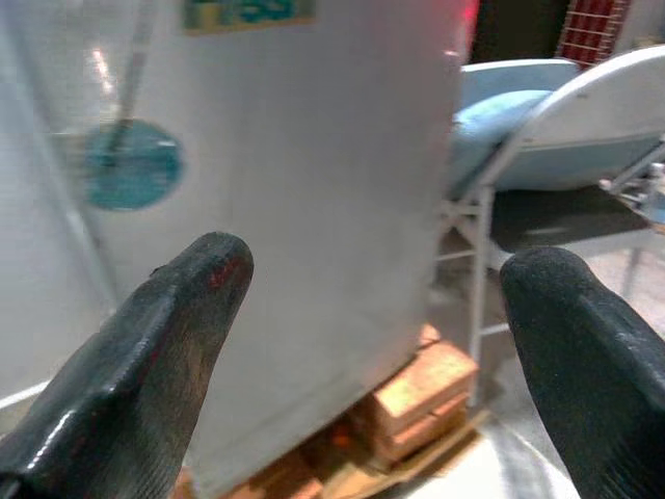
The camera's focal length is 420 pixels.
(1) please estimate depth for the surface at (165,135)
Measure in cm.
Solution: 30.8 centimeters
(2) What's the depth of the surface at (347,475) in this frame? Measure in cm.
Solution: 78.4 centimeters
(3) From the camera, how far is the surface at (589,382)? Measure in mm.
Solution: 70 millimeters
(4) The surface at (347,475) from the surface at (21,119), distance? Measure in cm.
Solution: 76.3 centimeters
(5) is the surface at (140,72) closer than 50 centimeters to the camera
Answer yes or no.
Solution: yes
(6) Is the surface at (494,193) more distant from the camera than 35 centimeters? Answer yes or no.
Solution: yes
